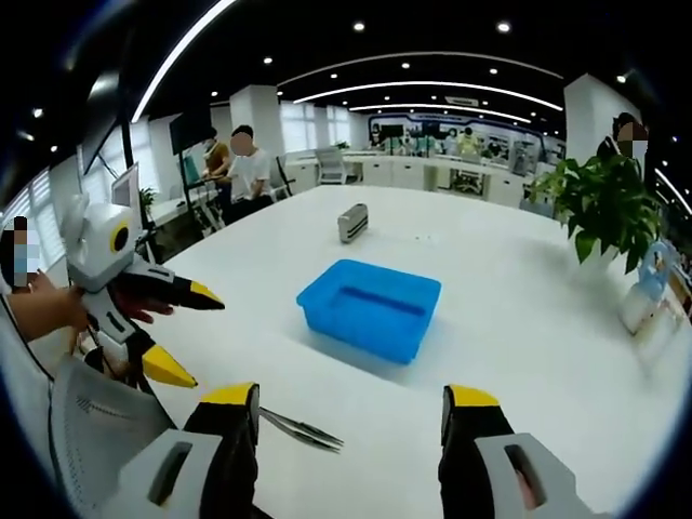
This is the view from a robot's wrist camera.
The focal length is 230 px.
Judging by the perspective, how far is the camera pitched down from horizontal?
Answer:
29 degrees.
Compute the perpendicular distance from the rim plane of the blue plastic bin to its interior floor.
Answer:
1.9 inches.
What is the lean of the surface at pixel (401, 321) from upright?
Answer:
89 degrees.
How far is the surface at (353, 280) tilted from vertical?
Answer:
8 degrees.
